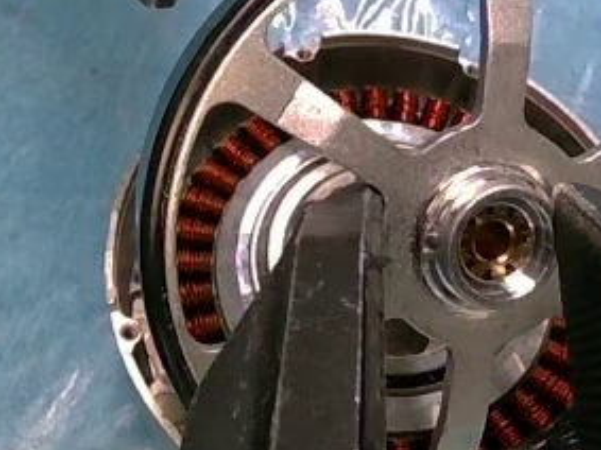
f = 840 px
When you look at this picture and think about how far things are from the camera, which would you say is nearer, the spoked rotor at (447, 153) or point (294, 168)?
The spoked rotor at (447, 153) sits closer.

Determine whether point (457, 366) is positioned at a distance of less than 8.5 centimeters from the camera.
no

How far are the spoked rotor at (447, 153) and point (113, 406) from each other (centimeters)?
It comes to 9.0 centimeters.

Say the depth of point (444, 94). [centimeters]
Estimated at 16.6 centimeters.

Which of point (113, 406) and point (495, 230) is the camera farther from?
Point (113, 406), I'd say.

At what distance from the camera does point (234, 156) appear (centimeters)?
The camera is 15.4 centimeters from point (234, 156).

